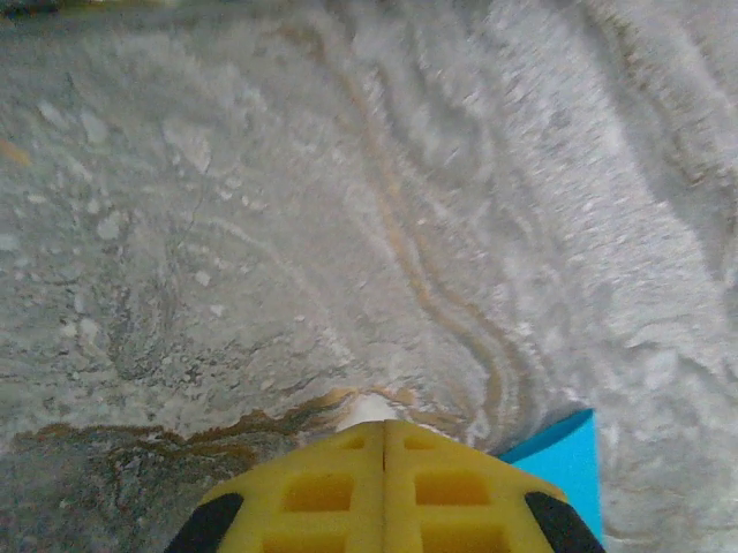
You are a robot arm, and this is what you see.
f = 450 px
Is it the case that the spot at (x=669, y=267) is closer to the camera than the spot at (x=418, y=222)?
Answer:
No
quick check: the spot at (x=276, y=436) or the spot at (x=620, y=279) closer to cam?
Answer:
The spot at (x=276, y=436)
Estimate the camera's range to the spot at (x=444, y=315). Don't use digits.
Answer:
One hundred twenty millimetres
How far is the spot at (x=622, y=380) from me, looking through this camera? Don't use digits.
Answer:
One hundred sixty-four millimetres
please estimate depth for the spot at (x=352, y=439)
Don't use digits.
Answer:
Eighty-one millimetres
Distance between the spot at (x=352, y=439) and the spot at (x=669, y=267) please
Don't use digits.
Answer:
One hundred fifty-eight millimetres
Kindly provide the distance between the spot at (x=622, y=380) and the spot at (x=418, y=222). Don't use digits.
Answer:
One hundred seven millimetres
